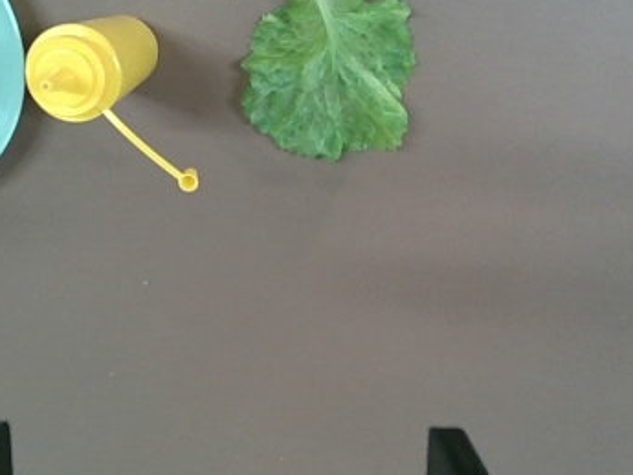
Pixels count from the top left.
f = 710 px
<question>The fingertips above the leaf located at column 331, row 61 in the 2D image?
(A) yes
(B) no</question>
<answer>B</answer>
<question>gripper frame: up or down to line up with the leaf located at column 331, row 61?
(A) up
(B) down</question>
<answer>A</answer>
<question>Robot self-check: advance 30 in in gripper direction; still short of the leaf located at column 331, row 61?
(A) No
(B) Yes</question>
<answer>A</answer>
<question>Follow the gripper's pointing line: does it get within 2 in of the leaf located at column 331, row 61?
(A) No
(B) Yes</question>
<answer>A</answer>
